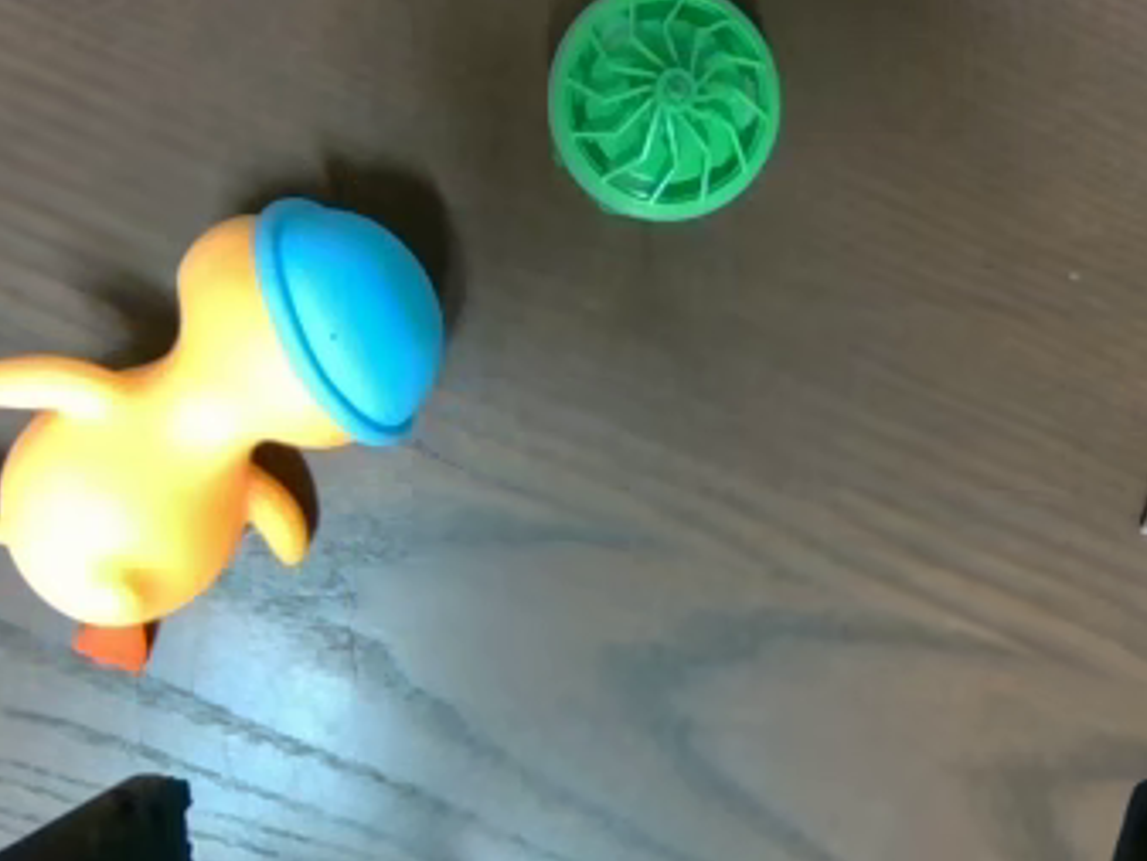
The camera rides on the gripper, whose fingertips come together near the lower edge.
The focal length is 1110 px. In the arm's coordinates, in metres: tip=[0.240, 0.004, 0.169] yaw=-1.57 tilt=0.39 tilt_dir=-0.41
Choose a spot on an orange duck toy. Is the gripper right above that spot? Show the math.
Orange duck toy: pixel (301, 365)
Where the gripper would land: (513, 511)
Gap right in the image ≈ -0.043 m
Gap up in the image ≈ 0.037 m
Image right, in the arm's axes = (cos(yaw), sin(yaw)) = (cos(-1.57), sin(-1.57)) = (0.001, -1.000)
Image up, in the arm's axes = (-sin(yaw), cos(yaw)) = (1.000, 0.001)
Move = gap right * image right + gap up * image up = -0.043 * (0.001, -1.000) + 0.037 * (1.000, 0.001) = (0.037, 0.043) m
Target = tip + move = (0.240, 0.004) + (0.037, 0.043) = (0.277, 0.047) m
Length of the move = sqrt(0.037^2 + 0.043^2) = 0.057 m
Lined up (within 0.02 m)? 0.057 >= 0.02, so no
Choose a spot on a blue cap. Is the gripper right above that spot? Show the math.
Blue cap: pixel (345, 287)
Where the gripper would land: (513, 511)
Gap right in the image ≈ -0.035 m
Gap up in the image ≈ 0.053 m
Image right, in the arm's axes = (cos(yaw), sin(yaw)) = (cos(-1.57), sin(-1.57)) = (0.001, -1.000)
Image up, in the arm's axes = (-sin(yaw), cos(yaw)) = (1.000, 0.001)
Move = gap right * image right + gap up * image up = -0.035 * (0.001, -1.000) + 0.053 * (1.000, 0.001) = (0.053, 0.035) m
Target = tip + move = (0.240, 0.004) + (0.053, 0.035) = (0.293, 0.039) m
Length of the move = sqrt(0.053^2 + 0.035^2) = 0.064 m
Lined up (within 0.02 m)? 0.064 >= 0.02, so no
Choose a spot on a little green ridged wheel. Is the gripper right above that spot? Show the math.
Little green ridged wheel: pixel (665, 86)
Where the gripper would land: (513, 511)
Gap right in the image ≈ 0.032 m
Gap up in the image ≈ 0.097 m
Image right, in the arm's axes = (cos(yaw), sin(yaw)) = (cos(-1.57), sin(-1.57)) = (0.001, -1.000)
Image up, in the arm's axes = (-sin(yaw), cos(yaw)) = (1.000, 0.001)
Move = gap right * image right + gap up * image up = 0.032 * (0.001, -1.000) + 0.097 * (1.000, 0.001) = (0.097, -0.032) m
Target = tip + move = (0.240, 0.004) + (0.097, -0.032) = (0.337, -0.028) m
Length of the move = sqrt(0.097^2 + (-0.032)^2) = 0.102 m
Lined up (within 0.02 m)? 0.102 >= 0.02, so no
